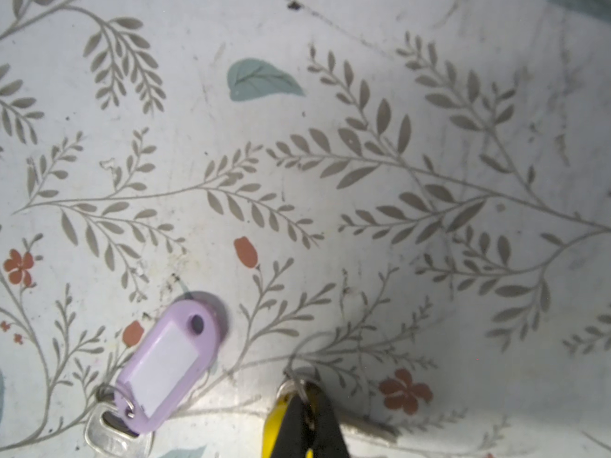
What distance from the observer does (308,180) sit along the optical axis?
0.309 feet

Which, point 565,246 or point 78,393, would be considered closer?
point 565,246

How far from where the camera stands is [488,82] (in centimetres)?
8.4

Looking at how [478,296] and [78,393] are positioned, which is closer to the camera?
[478,296]

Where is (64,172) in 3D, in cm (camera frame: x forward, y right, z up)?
(10.8, -8.1, 1.8)

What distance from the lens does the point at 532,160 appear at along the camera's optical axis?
0.274 ft

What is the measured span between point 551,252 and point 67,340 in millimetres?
160

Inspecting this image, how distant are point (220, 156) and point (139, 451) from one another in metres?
0.104

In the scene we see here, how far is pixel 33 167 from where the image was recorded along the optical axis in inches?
4.31

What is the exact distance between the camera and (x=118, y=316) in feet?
0.361

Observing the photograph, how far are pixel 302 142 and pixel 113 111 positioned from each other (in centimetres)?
6.2

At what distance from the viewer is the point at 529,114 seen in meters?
0.083

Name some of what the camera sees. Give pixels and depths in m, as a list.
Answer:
- lilac key (166,368): 0.102 m

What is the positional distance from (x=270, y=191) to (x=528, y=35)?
0.259 feet

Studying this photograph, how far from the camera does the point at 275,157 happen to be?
0.095 m

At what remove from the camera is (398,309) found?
0.306 feet

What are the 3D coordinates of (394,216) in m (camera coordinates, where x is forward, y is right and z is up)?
(0.091, 0.026, 0.003)
